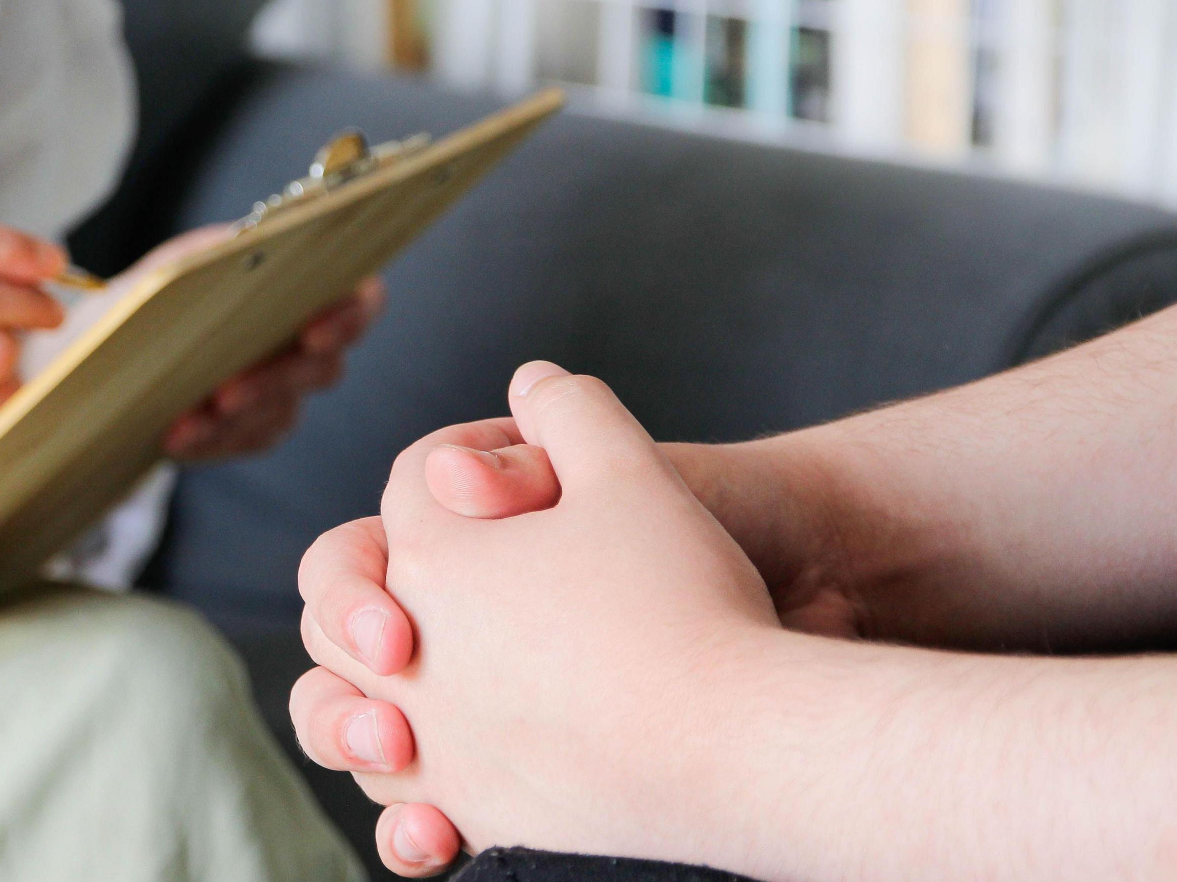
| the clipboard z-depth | 0.586 m |
